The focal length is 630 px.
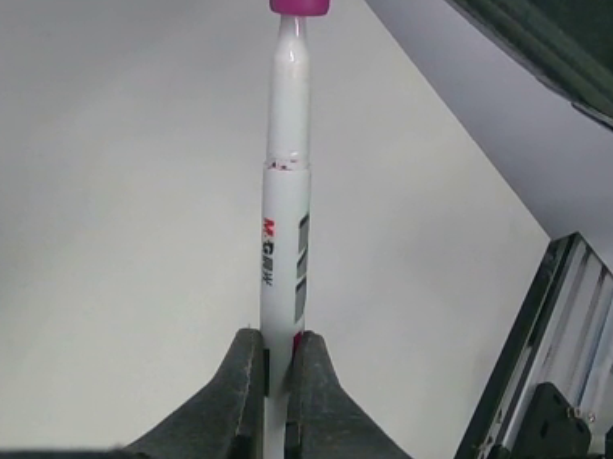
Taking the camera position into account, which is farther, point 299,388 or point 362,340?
point 362,340

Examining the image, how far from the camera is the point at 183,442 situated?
8.2 cm

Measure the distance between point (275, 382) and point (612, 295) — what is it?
61.4 centimetres

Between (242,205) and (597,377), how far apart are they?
379mm

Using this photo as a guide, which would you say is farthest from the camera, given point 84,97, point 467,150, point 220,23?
point 467,150

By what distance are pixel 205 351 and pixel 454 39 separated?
1.287 feet

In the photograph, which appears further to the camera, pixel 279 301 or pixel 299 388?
pixel 279 301

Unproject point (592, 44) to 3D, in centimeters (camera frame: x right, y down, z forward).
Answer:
(5.0, -3.2, 11.2)

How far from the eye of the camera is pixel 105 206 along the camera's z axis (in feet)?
1.154

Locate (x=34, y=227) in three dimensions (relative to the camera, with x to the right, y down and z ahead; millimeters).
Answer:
(-139, -1, 324)

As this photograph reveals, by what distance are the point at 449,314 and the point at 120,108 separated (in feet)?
0.935

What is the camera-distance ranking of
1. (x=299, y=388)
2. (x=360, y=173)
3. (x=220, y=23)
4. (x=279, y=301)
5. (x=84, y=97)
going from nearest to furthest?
(x=299, y=388) → (x=279, y=301) → (x=84, y=97) → (x=220, y=23) → (x=360, y=173)

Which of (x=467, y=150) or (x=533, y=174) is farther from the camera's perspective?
(x=533, y=174)

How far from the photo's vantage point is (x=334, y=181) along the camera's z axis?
1.535 feet

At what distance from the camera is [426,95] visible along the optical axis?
0.582 metres

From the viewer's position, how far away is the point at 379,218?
48.3 centimetres

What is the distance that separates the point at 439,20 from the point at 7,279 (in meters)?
0.444

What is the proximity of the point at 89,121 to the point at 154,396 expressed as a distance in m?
0.160

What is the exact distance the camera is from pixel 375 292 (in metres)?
0.452

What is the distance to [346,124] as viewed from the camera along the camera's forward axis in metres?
0.498

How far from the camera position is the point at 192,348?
1.153 ft

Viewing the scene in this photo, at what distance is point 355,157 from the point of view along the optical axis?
493 mm

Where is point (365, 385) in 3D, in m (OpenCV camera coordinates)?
(0.039, 0.104, 0.415)
